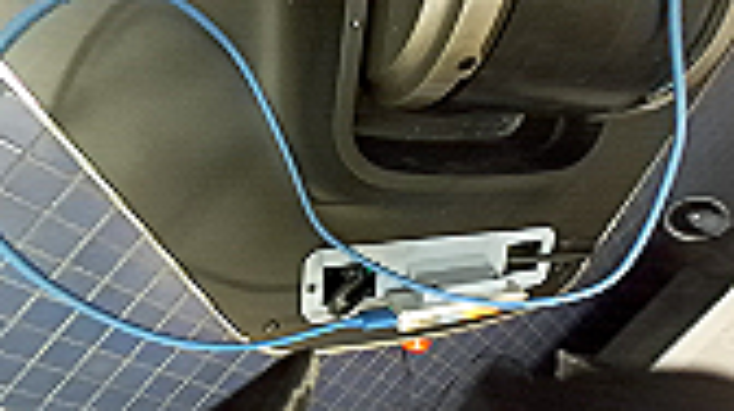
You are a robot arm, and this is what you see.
pixel (x=172, y=282) camera depth (centimeters)	55
camera range to pixel (x=543, y=229) (centimeters)	32
pixel (x=522, y=282) z-depth (centimeters)	33
which nearer pixel (x=364, y=155) vs pixel (x=364, y=330)	pixel (x=364, y=155)
